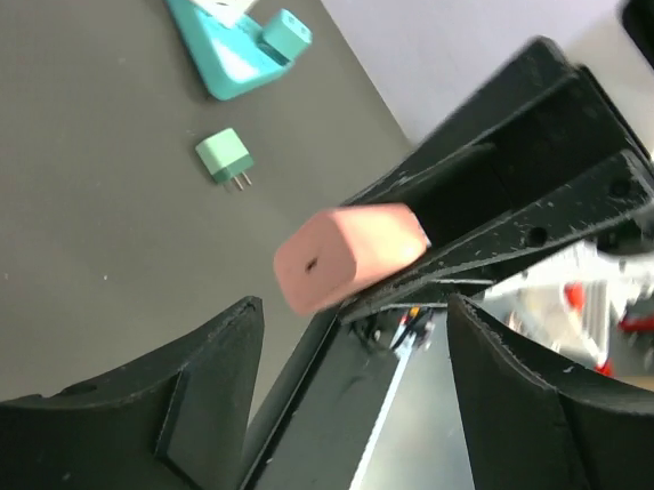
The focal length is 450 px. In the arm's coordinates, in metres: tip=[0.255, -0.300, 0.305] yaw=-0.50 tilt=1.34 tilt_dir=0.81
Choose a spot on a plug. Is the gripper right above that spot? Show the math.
Plug: at (224, 155)
Going straight down, the gripper lands at: (319, 313)
Gap right in the picture: about 0.080 m, after correcting for the viewing angle (in raw pixels, the point is left of the landing spot)
Gap up in the picture: about 0.207 m
Picture right, in the arm's axes = (cos(yaw), sin(yaw)) = (cos(-0.50), sin(-0.50)) = (0.878, -0.479)
Picture up, in the arm's axes = (-sin(yaw), cos(yaw)) = (0.479, 0.878)
Move = gap right * picture right + gap up * picture up = 0.080 * (0.878, -0.479) + 0.207 * (0.479, 0.878) = (0.169, 0.143) m
Goal = tip + move = (0.255, -0.300) + (0.169, 0.143) = (0.424, -0.157) m
Length of the move = sqrt(0.169^2 + 0.143^2) = 0.221 m
Lined up (within 0.02 m)? 0.221 >= 0.02, so no
